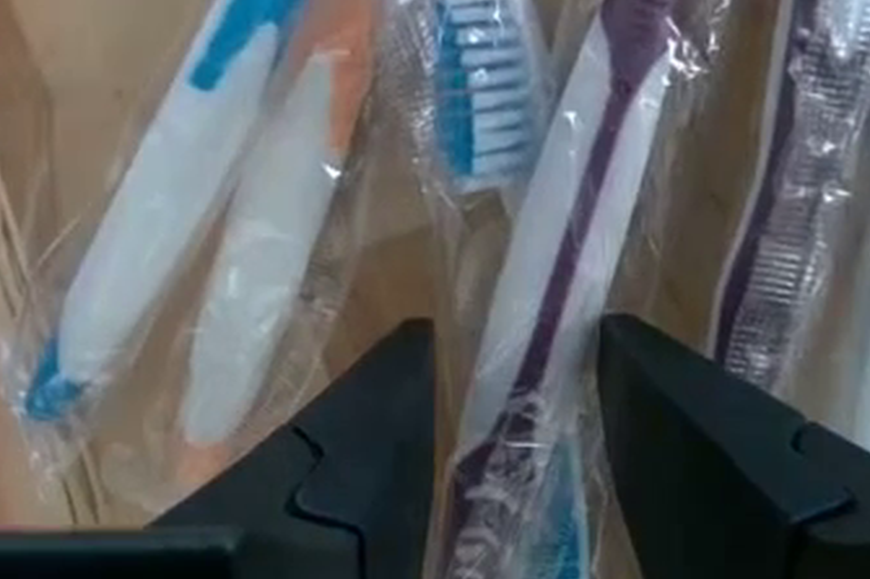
- If this photo were flipped top to bottom, would the purple-handled toothbrush at (x=603, y=180) appear to the left or right of the blue-and-white toothbrush at (x=214, y=149)? Format: JSON
- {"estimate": "right"}
- If this photo were flipped top-to-bottom, would the blue-and-white toothbrush at (x=214, y=149) appear to the left or right of the purple-handled toothbrush at (x=603, y=180)? Format: JSON
- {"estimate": "left"}
